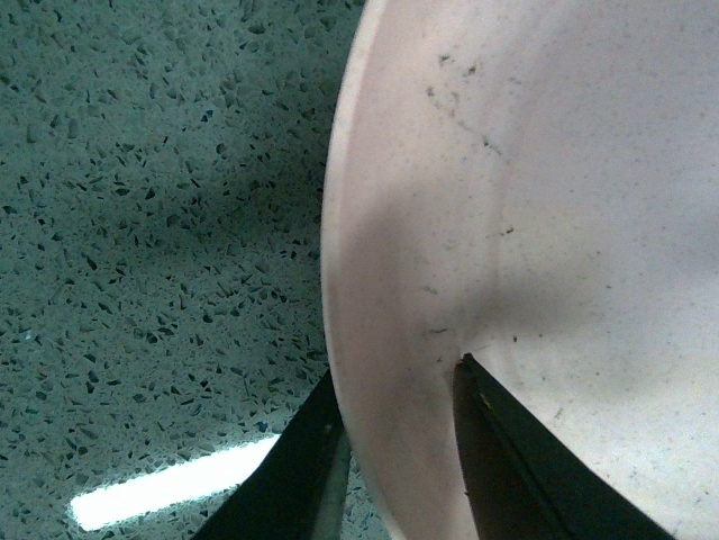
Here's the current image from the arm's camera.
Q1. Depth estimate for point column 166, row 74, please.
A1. 3.6 inches

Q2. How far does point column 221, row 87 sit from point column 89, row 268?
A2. 1.9 inches

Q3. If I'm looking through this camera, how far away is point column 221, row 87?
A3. 3.7 inches

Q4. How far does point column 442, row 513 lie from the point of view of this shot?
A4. 3.6 inches

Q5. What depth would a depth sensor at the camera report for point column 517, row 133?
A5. 3.7 inches

